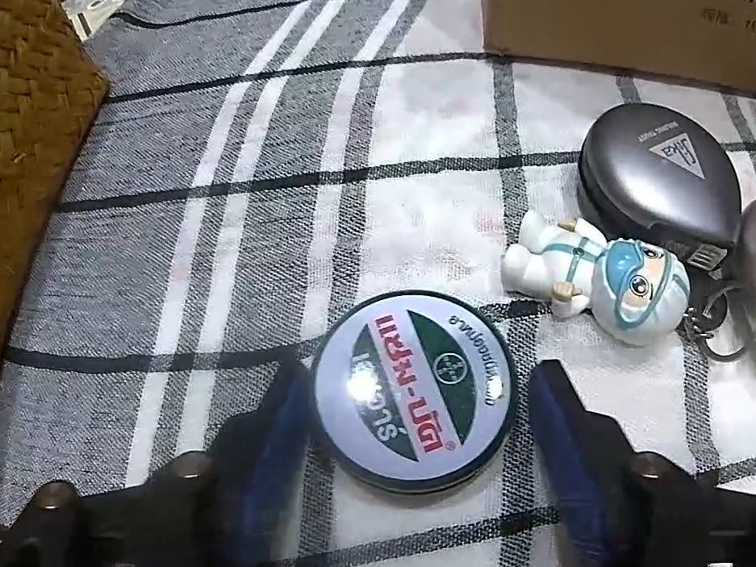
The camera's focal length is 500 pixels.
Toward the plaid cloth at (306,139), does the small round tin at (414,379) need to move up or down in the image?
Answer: up
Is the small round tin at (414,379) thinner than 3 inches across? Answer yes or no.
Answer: yes
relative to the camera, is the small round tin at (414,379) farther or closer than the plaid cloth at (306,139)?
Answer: closer
